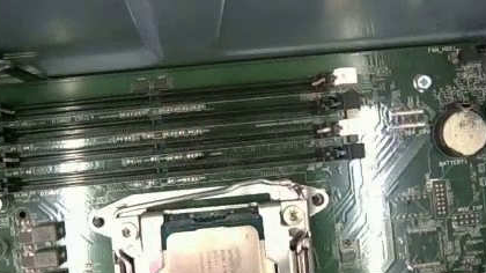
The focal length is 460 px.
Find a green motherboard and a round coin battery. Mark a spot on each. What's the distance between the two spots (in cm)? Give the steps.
Green motherboard: pixel (446, 253), depth ≈ 20.1 cm
Round coin battery: pixel (457, 131), depth ≈ 19.6 cm
Offset across the image ≈ 5.4 cm
Depth offset = 20.1 - 19.6 = 0.5 cm
Distance = √(offset across the image² + depth offset²) = √(5.4² + 0.5²) = 5.4 cm
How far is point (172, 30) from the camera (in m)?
0.155
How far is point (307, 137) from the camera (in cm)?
19.7
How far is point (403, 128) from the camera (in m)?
0.201
